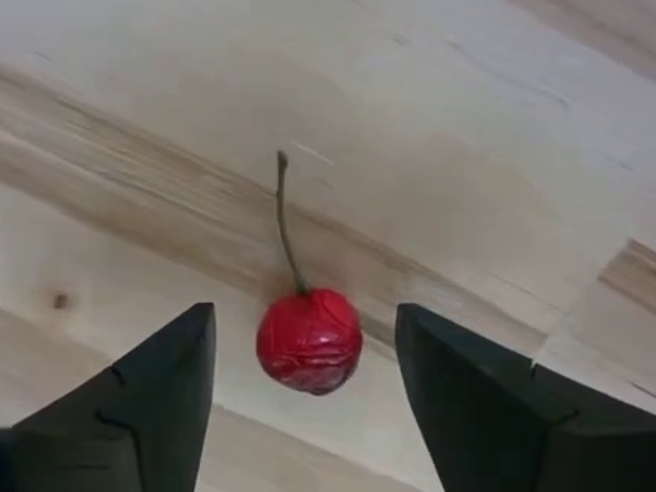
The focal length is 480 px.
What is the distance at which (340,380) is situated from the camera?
10.7cm

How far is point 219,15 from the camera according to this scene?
3.67 inches

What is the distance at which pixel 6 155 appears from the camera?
0.325ft

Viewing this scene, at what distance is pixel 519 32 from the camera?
99 millimetres

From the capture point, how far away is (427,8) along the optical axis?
0.096 m

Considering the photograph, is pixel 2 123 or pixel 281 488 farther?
pixel 281 488

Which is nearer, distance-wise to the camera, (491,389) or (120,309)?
(491,389)

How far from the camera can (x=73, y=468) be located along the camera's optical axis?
0.040 m

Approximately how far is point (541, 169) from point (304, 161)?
0.051 m

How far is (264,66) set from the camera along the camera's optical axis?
9.7cm

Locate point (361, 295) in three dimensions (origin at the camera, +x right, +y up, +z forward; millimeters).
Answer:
(8, -12, 118)

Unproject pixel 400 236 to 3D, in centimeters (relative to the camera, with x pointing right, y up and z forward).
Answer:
(1.6, 0.2, 11.3)

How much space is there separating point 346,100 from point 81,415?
0.248 ft

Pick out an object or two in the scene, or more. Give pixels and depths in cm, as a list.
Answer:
- red cherry (309, 346): 10.2 cm

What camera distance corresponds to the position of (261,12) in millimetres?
94

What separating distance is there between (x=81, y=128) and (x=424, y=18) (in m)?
0.074

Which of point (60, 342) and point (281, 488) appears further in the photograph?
point (281, 488)

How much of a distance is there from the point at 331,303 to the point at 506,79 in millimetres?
58
